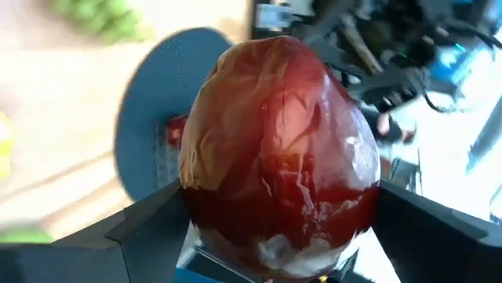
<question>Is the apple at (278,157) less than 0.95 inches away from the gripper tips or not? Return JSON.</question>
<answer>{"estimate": false}</answer>
